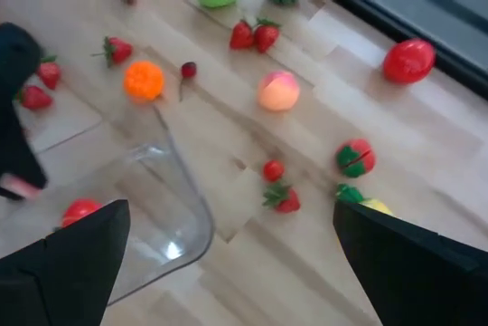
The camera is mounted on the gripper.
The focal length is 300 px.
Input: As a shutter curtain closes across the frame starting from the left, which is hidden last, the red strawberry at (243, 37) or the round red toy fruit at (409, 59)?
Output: the round red toy fruit
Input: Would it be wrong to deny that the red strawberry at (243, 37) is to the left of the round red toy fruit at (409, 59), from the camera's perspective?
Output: yes
